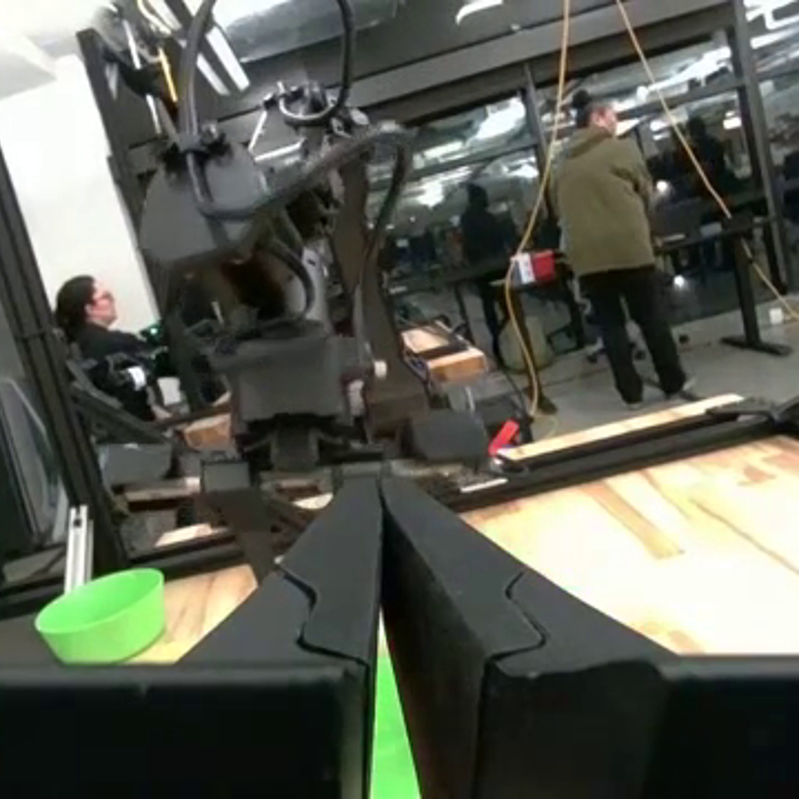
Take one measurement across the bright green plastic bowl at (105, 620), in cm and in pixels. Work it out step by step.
Actual size ≈ 10.2 cm
Edges: (45, 641), (163, 602)
Apparent size = √((163 - 45)² + (641 - 602)²) = 124 px
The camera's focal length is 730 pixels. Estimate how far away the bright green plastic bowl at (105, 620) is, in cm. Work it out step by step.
Distance from the camera = focal length × actual size / apparent size = 730 × 10.2 / 124 = 60.0 cm
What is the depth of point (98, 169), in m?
3.494
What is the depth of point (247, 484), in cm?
33.5
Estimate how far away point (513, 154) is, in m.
3.647
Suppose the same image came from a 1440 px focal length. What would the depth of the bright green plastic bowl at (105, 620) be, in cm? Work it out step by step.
Distance from the camera = focal length × actual size / apparent size = 1440 × 10.2 / 124 = 118.5 cm
